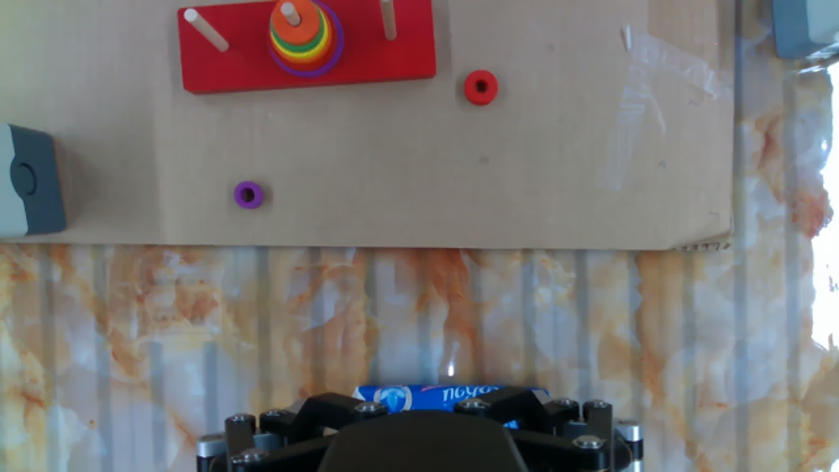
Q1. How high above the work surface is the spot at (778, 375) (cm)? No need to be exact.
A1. 0 centimetres

